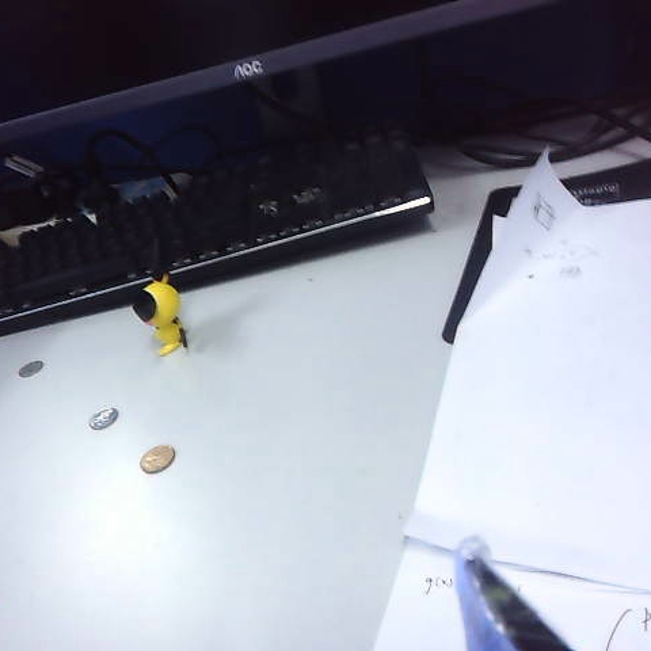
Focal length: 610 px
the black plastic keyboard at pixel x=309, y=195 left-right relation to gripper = right
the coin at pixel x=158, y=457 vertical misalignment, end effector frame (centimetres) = down by 16.3
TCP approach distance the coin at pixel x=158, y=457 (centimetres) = 19.1
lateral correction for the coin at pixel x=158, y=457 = left
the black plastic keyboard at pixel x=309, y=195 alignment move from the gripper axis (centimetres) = right by 2.7, down by 8.9
